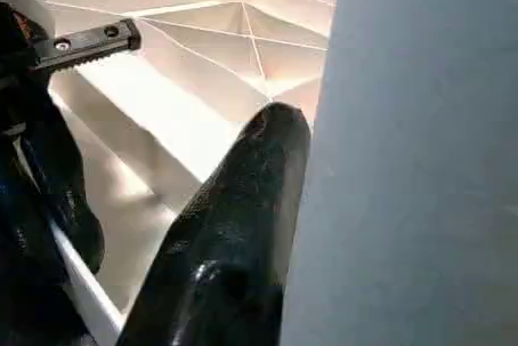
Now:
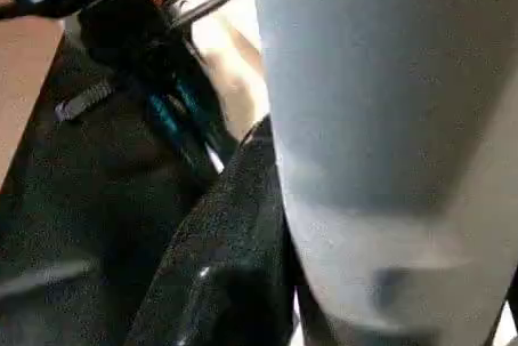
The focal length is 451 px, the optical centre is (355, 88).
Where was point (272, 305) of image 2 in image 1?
on the gripper
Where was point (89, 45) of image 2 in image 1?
out of view
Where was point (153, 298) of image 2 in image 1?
on the gripper
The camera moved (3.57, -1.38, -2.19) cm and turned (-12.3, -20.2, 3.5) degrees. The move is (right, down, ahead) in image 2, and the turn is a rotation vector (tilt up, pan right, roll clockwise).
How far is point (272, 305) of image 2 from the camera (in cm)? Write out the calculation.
Match in image 1: it moves with the camera, so can't triangulate
Estimated depth ~ 6.6 cm
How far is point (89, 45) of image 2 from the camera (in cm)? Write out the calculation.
Match in image 1: out of view, so can't triangulate
Estimated depth ~ 22.5 cm
